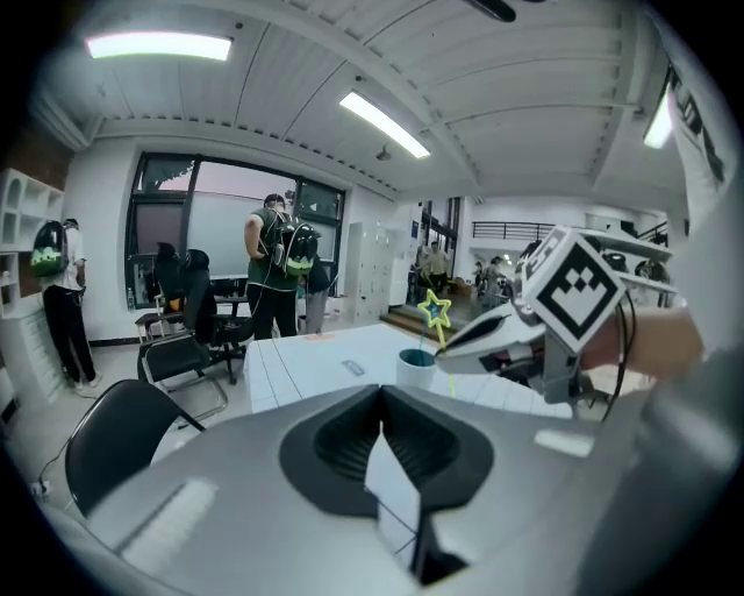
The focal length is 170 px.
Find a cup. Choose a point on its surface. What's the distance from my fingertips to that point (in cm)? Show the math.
Where the fingertips would meet: at (388, 378), depth ≈ 11.0 cm
Cup: at (416, 368), depth ≈ 29.1 cm
Ahead = object depth − fingertip depth = 29.1 − 11.0 = 18.1 cm
Right of the fingertips ≈ 6.3 cm
Down from the fingertips ≈ 7.1 cm
Distance = √(ahead² + right² + down²) = √(18.1² + 6.3² + 7.1²) = 20.4 cm
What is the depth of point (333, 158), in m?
2.491
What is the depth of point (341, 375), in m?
0.438
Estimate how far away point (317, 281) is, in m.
2.100
